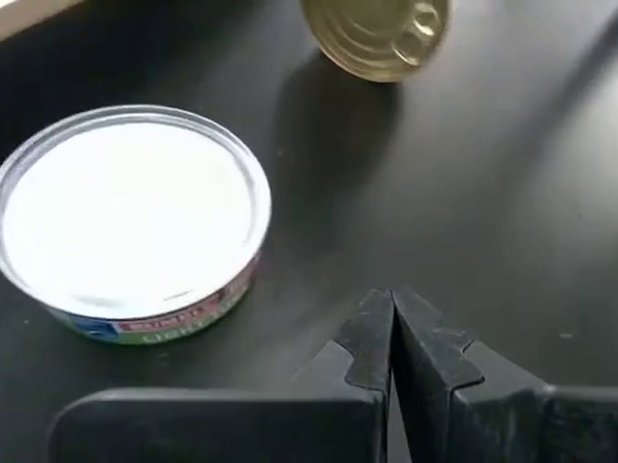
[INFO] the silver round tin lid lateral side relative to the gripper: left
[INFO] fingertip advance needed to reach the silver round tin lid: 3.3 centimeters
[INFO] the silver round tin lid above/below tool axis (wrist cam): 1.9 centimeters up
